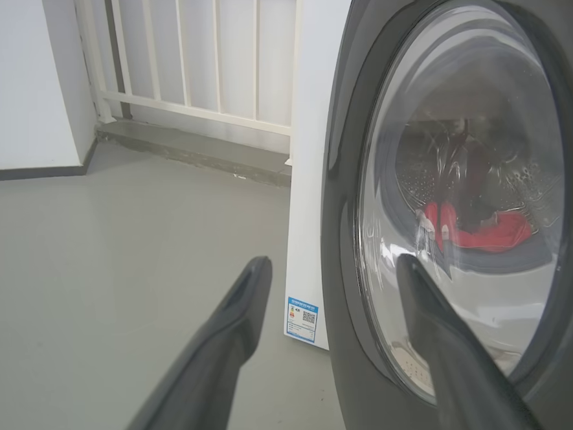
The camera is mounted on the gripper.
* **d(the white railing at pixel (217, 59), the point at (278, 246)) (metres):** 0.8
* **camera-to-white railing at pixel (217, 59) distance (metres):** 1.4
* **the point at (313, 137) camera depth (metres):** 0.5
* **the point at (75, 63) camera depth (metres):** 1.5
